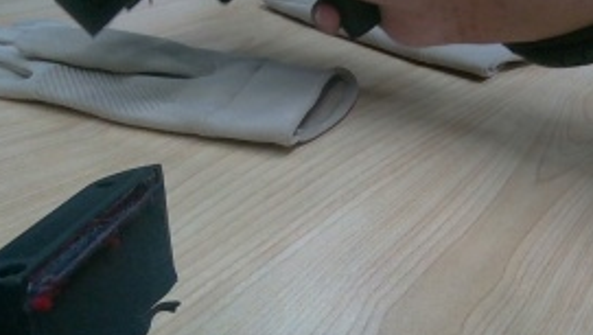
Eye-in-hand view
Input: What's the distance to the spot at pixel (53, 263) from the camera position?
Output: Around 67 mm
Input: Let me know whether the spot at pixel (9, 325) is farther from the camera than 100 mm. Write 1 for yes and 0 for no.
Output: 0
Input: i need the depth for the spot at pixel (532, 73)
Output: Around 308 mm
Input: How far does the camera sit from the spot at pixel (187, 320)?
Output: Around 154 mm
